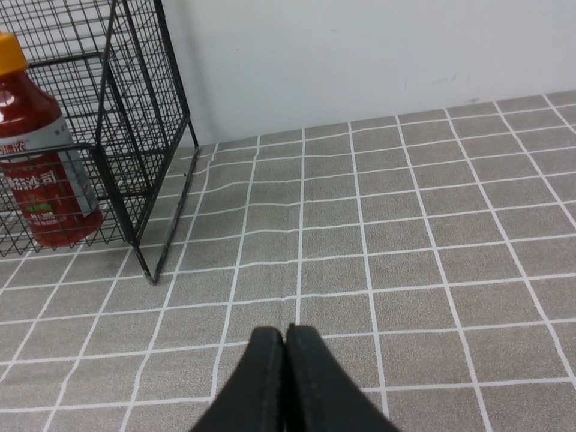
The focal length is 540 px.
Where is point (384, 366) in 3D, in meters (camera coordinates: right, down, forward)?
(0.056, 0.088, 0.323)

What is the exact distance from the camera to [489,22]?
53.9cm

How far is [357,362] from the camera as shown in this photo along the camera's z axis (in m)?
0.328

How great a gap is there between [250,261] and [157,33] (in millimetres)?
250

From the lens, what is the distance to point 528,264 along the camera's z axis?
383mm

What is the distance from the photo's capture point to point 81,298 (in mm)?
412

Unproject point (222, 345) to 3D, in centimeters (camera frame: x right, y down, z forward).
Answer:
(-4.3, 8.5, 35.4)

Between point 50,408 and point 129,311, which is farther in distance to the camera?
point 129,311

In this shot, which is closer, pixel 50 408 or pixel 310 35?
pixel 50 408

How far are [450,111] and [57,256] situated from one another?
416mm

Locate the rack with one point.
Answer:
(128,119)

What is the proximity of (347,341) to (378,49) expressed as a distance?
327 millimetres

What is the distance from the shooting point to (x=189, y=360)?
0.346 metres

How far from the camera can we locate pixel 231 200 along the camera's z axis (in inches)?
19.71

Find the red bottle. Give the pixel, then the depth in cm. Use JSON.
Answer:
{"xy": [35, 162], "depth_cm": 36.8}

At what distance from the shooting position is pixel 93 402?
327 millimetres

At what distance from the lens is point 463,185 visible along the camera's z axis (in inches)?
18.58

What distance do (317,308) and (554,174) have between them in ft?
0.799

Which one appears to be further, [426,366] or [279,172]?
[279,172]
